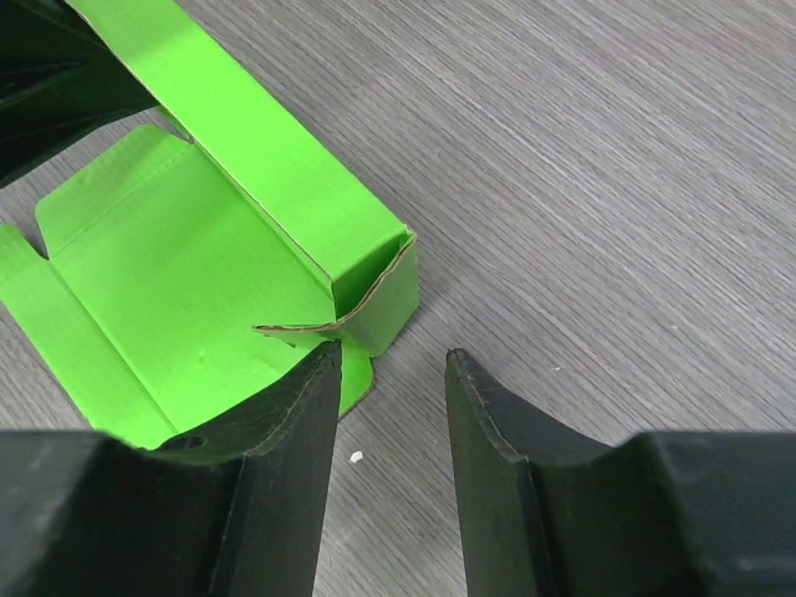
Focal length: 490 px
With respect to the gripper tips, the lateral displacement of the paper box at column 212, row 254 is 7.7 centimetres left.
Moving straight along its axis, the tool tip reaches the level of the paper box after 6.4 centimetres.
